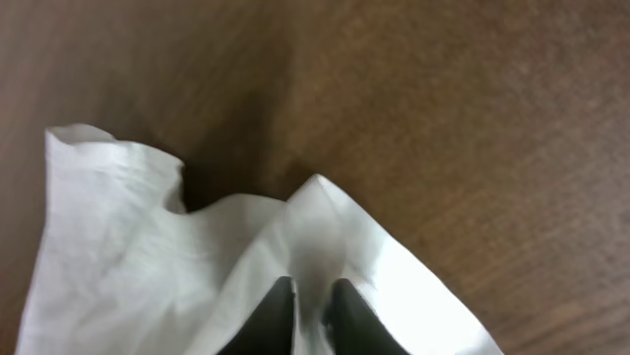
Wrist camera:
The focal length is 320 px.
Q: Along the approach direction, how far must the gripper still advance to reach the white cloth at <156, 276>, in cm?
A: 6.1 cm.
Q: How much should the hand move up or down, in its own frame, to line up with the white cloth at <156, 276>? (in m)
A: Down 0.049 m.
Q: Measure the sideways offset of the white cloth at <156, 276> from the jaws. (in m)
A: Left 0.084 m.
